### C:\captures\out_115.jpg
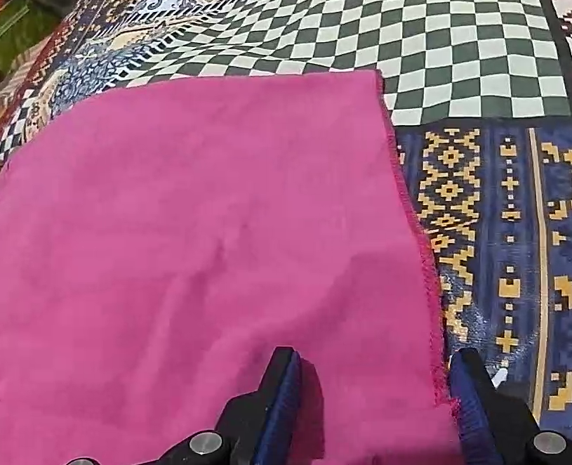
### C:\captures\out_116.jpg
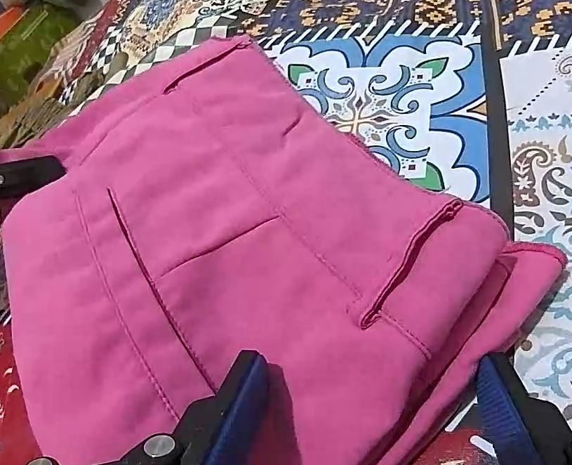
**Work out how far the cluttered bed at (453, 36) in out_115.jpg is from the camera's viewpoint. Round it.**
about 0.22 m

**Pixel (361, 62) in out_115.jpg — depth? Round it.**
about 0.24 m

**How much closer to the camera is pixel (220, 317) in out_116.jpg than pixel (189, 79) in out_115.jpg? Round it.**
0.11 m

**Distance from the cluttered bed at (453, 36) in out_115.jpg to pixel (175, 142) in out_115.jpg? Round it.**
about 0.16 m

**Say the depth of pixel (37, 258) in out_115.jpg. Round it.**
about 0.17 m

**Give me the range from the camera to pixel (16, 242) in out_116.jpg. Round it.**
about 0.16 m

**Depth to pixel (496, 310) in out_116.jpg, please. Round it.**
about 0.12 m

